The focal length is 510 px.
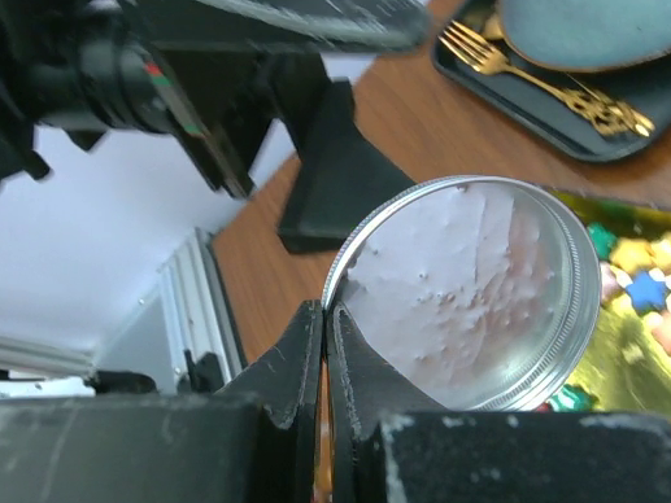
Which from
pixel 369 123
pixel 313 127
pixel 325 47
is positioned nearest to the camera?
pixel 325 47

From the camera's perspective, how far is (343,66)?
58.1 cm

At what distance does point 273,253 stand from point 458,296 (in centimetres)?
44.8

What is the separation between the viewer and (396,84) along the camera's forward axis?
1.761 ft

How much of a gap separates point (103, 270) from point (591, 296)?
2.225 feet

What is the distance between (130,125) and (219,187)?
5.5 centimetres

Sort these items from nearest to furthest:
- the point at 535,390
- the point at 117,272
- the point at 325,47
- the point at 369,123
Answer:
the point at 325,47
the point at 535,390
the point at 369,123
the point at 117,272

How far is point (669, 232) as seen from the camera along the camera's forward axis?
0.301m

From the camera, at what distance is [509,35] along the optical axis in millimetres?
423

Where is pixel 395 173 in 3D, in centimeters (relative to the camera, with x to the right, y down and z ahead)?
(2.6, -3.4, 22.3)

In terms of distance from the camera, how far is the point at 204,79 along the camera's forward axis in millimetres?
173

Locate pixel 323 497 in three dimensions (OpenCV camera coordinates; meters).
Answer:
(-0.009, 0.200, 0.413)

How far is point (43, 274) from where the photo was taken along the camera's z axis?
0.671 metres

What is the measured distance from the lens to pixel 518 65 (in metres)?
0.434

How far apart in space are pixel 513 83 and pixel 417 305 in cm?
35.3

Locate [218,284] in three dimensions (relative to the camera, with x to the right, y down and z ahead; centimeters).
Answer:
(-14.8, 4.2, 64.7)

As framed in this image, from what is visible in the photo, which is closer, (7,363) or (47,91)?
(47,91)

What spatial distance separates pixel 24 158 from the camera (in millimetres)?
228

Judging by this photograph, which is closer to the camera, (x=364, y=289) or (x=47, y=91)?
(x=364, y=289)

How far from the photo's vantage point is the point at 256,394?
0.082 metres

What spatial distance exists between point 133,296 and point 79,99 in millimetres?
578

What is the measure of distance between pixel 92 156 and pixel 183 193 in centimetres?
11.8
